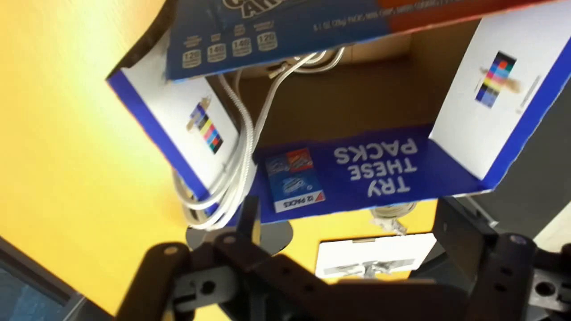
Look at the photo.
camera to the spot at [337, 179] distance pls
approximately 11.8 inches
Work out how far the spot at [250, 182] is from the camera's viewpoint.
approximately 12.0 inches
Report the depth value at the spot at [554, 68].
approximately 8.1 inches
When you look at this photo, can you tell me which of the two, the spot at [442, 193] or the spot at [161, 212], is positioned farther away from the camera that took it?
the spot at [161, 212]
